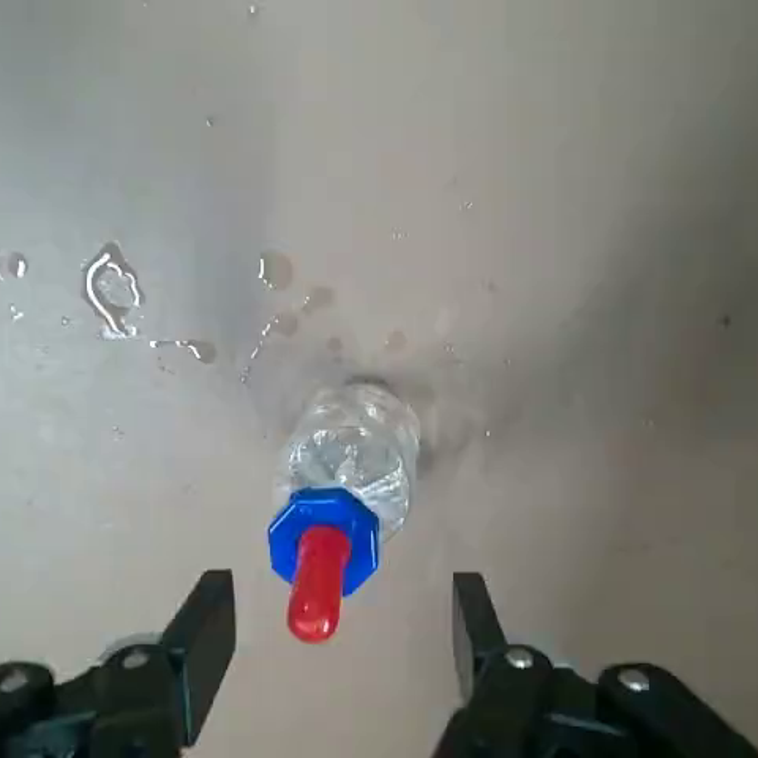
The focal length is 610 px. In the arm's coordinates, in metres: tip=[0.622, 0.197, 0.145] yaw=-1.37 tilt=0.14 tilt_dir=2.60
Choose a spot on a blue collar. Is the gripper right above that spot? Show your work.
Blue collar: pixel (346, 518)
Going straight down, the gripper lands at: (363, 531)
Offset right in the picture ≈ -0.005 m
Offset up in the picture ≈ 0.004 m
Picture right, in the arm's axes = (cos(yaw), sin(yaw)) = (cos(-1.37), sin(-1.37)) = (0.199, -0.980)
Picture up, in the arm's axes = (-sin(yaw), cos(yaw)) = (0.980, 0.199)
Move = offset right × picture right + offset up × picture up = -0.005 × (0.199, -0.980) + 0.004 × (0.980, 0.199) = (0.003, 0.006) m
Target = tip + move = (0.622, 0.197) + (0.003, 0.006) = (0.625, 0.203) m
Distance to move = √(0.003² + 0.006²) = 0.007 m
Lined up (within 0.02 m)? 0.007 < 0.02, so yes
